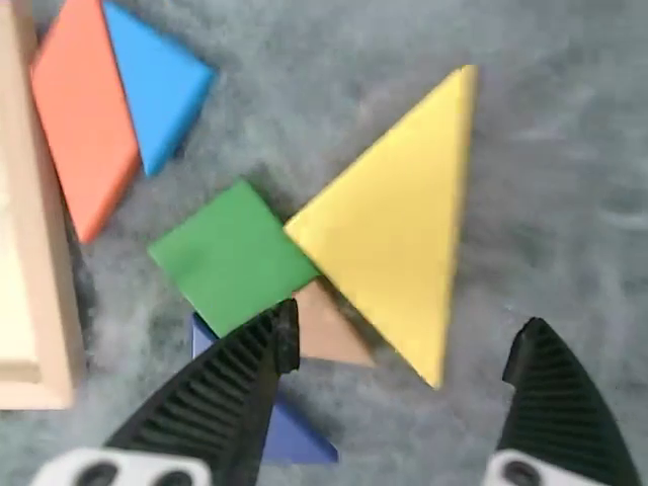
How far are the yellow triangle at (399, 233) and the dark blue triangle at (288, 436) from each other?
75 millimetres.

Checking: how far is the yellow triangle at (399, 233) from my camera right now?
130 millimetres.

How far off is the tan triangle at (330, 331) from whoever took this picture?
138 millimetres.

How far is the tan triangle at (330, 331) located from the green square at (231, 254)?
38 millimetres.

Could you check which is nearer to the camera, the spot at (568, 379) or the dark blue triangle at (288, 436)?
The spot at (568, 379).

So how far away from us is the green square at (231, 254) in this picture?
132 millimetres.

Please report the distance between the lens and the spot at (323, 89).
131 millimetres.

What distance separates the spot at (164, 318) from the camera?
146 millimetres.

